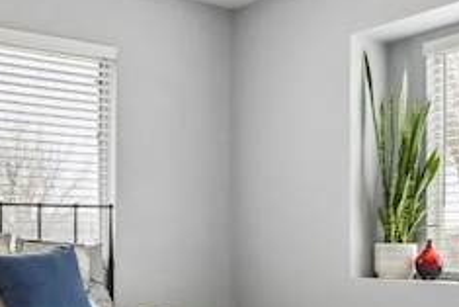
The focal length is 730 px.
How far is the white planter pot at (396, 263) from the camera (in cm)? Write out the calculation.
Edge pixels: (373, 253), (418, 253)
Physical size ≈ 23.4 cm
Size in pixels = 418 - 373 = 45 px
Distance from the camera = focal length · physical size / size in pixels = 730 · 23.4 / 45 = 379.6 cm
